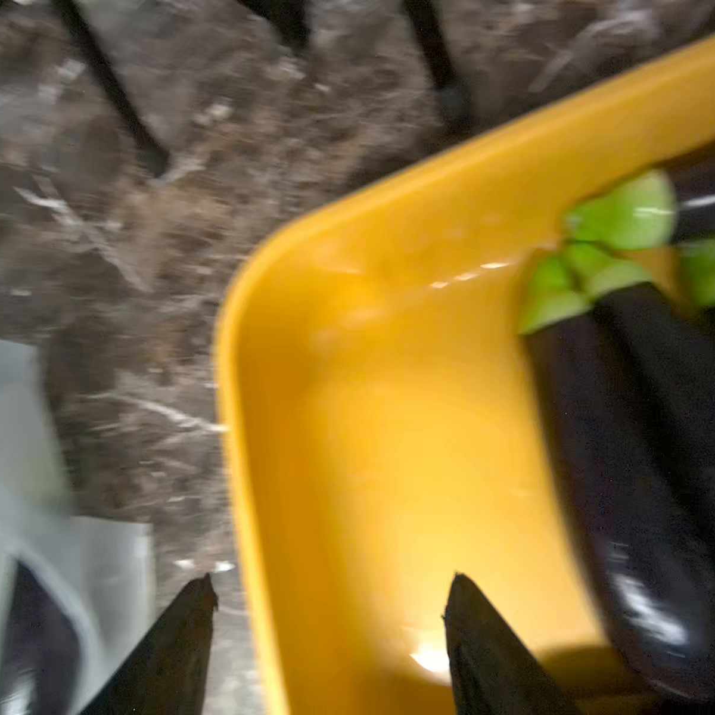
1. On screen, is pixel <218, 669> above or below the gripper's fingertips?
Below
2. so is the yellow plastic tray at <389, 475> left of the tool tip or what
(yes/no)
No
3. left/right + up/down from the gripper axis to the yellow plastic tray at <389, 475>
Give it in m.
right 0.034, down 0.053
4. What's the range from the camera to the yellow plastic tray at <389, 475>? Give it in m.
0.210
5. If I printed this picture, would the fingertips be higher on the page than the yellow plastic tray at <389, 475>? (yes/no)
No
